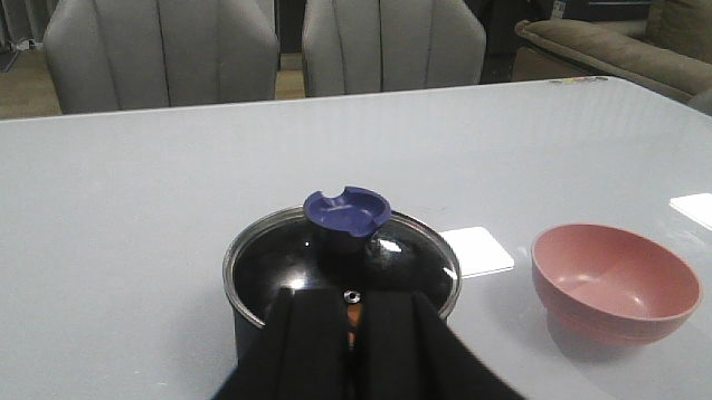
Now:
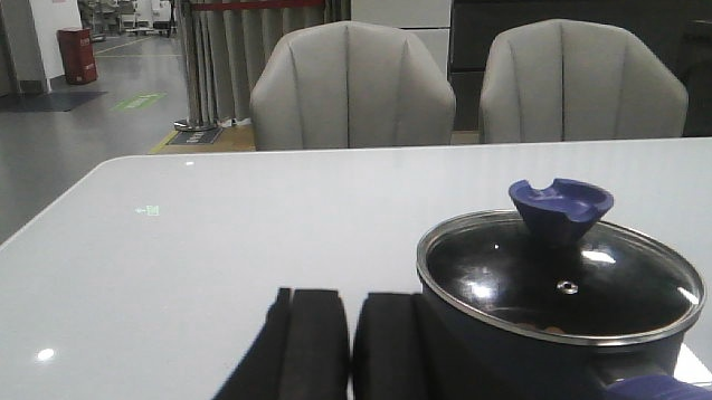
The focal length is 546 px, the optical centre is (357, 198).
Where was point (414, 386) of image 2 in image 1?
on the gripper
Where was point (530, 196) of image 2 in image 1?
[322, 208]
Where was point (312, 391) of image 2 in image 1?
on the gripper
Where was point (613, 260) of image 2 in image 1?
[396, 252]
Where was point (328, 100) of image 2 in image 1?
[138, 39]
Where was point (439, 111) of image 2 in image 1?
[262, 52]
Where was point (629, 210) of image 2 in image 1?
[427, 168]
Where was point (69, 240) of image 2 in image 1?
out of view
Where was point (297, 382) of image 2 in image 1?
on the gripper
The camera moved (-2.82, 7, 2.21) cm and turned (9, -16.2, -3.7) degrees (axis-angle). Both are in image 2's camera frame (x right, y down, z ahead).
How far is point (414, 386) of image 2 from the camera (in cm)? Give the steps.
In image 1: it moves with the camera, so can't triangulate
Depth by eye ≈ 8.5 cm
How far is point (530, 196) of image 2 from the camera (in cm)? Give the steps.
In image 1: (322, 208)
Lens distortion: small
With the camera's turn undone = (322, 208) rotated by (-9, 16.2, 3.7) degrees = (476, 299)
Disparity in y = 299 - 196 = 103 px
Pixels from centre = 299 - 198 = 101 px
Depth = (focal length × move down - pixels from centre × move ahead) / disparity = (546 × 7 - 101 × 2.21) / 103 = (3822 - 223.21) / 103 = 3598.79 / 103 = 34.9 cm
